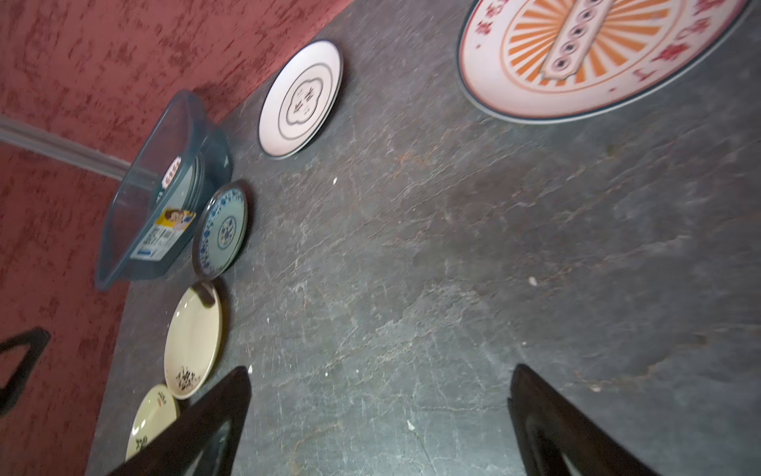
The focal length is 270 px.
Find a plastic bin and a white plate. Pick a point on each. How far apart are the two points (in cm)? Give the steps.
Plastic bin: at (180, 167), depth ~ 40.1 cm
White plate: at (302, 93), depth ~ 41.2 cm
Offset across the image ~ 21.1 cm
Depth offset = 41.2 - 40.1 = 1.1 cm
Distance = sqrt(offset across the image**2 + depth offset**2) = sqrt(21.1**2 + 1.1**2) = 21.1 cm
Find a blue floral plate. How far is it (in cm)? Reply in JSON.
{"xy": [220, 230], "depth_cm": 45.1}
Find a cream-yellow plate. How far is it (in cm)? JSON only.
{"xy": [157, 412], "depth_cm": 41.3}
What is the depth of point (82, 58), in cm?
47.8
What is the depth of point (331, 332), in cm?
27.5
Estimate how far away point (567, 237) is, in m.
0.184
